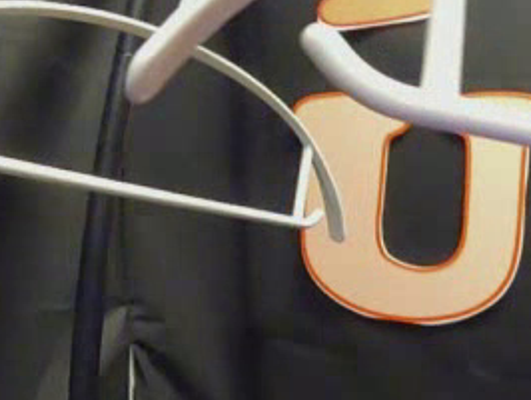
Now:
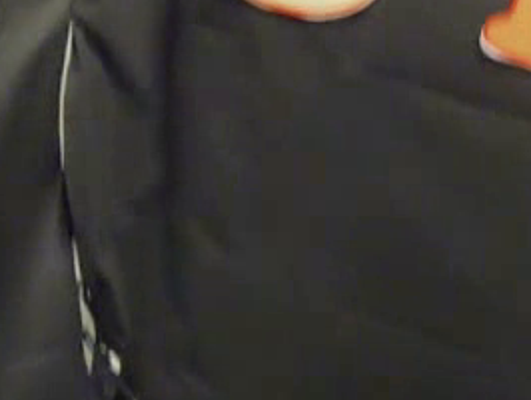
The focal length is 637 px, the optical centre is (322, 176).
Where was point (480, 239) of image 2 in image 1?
out of view
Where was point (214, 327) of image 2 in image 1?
out of view
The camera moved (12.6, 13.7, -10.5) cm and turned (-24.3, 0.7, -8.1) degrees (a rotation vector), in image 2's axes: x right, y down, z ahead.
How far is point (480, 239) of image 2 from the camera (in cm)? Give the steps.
In image 1: out of view, so can't triangulate
Depth ≈ 79.9 cm
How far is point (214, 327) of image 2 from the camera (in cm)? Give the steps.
In image 1: out of view, so can't triangulate
Depth ≈ 97.8 cm
